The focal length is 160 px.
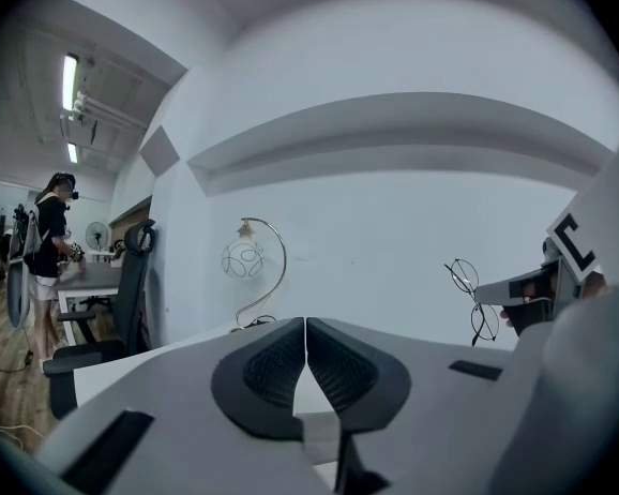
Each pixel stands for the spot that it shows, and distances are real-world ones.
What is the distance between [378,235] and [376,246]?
0.112 feet

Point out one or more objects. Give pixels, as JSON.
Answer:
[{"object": "glasses", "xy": [483, 321]}]

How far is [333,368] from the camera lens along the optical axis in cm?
8.0

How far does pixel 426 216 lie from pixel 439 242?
0.259 ft

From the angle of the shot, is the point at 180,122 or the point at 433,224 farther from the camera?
the point at 180,122

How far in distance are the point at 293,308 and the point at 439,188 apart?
587mm

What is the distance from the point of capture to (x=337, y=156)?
0.488 metres

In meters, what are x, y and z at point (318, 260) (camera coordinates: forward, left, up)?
(0.507, -0.029, -0.043)

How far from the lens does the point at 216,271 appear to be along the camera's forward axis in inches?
27.10

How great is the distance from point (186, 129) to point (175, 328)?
38.54 inches

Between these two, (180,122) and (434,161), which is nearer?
(434,161)

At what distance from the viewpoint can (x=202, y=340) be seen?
42.9 centimetres

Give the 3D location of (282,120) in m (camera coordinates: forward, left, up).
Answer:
(0.414, 0.084, 0.392)

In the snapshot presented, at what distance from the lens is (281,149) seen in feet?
1.883

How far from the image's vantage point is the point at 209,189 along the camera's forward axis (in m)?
0.740

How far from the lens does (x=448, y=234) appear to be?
0.363 m

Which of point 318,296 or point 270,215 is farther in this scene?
point 270,215

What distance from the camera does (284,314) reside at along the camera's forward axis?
0.546 metres
